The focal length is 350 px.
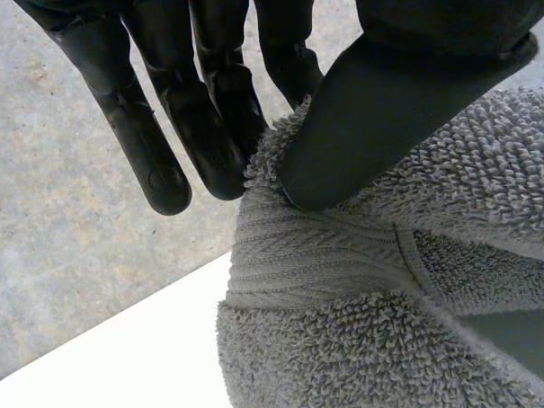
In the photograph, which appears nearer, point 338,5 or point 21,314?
point 21,314

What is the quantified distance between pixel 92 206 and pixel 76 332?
219 mm

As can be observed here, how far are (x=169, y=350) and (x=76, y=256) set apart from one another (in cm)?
28.3

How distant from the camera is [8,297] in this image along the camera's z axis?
22.07 inches

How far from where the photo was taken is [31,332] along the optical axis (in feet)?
1.889

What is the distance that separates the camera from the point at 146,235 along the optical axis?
24.61 inches

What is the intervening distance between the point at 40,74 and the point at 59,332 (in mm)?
426

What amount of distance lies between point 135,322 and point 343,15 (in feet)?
2.288

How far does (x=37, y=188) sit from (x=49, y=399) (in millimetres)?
315

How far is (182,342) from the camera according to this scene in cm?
41.9

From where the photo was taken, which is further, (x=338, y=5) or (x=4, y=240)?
(x=338, y=5)

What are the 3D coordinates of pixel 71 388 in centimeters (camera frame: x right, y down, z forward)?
(-24.7, 22.8, 42.9)

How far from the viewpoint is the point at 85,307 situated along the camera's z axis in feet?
1.972

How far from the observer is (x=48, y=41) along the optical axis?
0.547 meters

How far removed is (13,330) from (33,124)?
1.100 feet

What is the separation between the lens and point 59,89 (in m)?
0.559

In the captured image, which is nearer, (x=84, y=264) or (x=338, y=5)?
(x=84, y=264)

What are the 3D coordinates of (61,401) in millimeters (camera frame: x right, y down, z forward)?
(-248, 233, 411)

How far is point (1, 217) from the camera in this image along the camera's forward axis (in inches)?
21.57

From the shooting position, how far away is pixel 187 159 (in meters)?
0.636

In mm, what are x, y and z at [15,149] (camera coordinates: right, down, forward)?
(-402, -85, 546)
